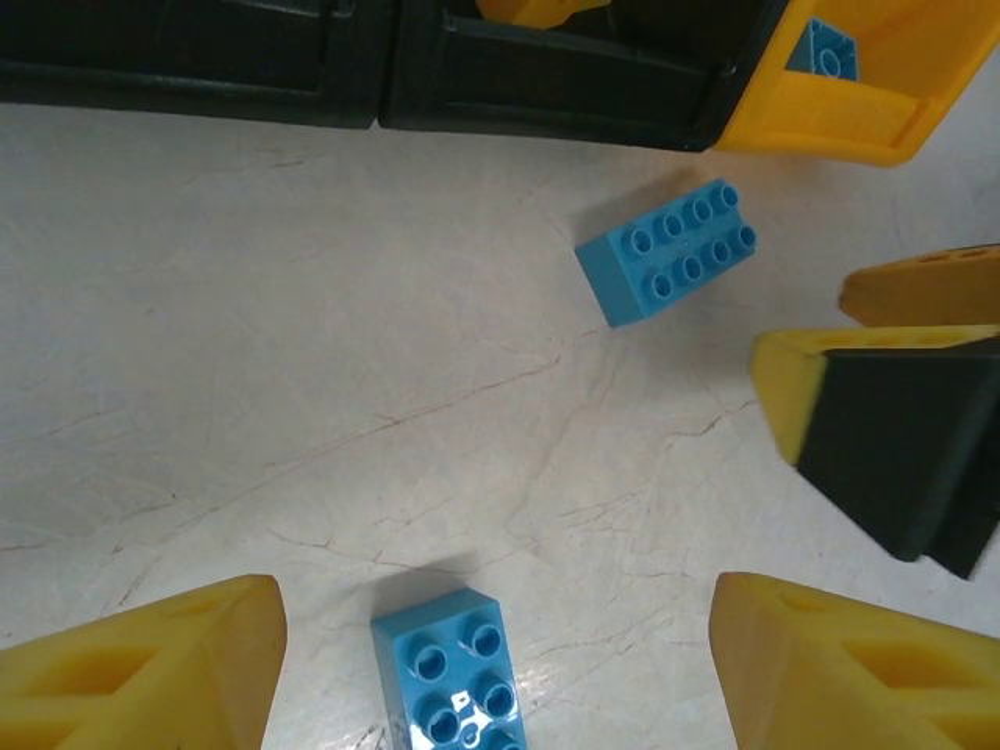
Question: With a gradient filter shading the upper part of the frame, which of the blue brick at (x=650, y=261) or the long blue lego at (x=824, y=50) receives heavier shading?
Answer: the long blue lego

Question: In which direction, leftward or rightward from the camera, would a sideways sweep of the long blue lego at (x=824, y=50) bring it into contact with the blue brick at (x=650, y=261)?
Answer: leftward

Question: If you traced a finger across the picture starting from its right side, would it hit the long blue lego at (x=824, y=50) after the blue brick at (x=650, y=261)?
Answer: no

